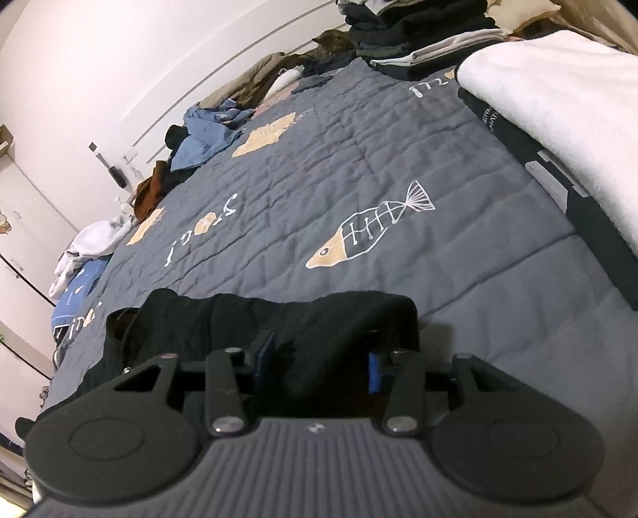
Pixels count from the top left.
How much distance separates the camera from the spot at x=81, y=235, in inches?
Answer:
43.6 in.
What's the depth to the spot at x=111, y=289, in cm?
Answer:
The depth is 68.2 cm.
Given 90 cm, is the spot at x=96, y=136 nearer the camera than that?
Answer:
no
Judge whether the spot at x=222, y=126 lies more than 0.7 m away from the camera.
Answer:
yes
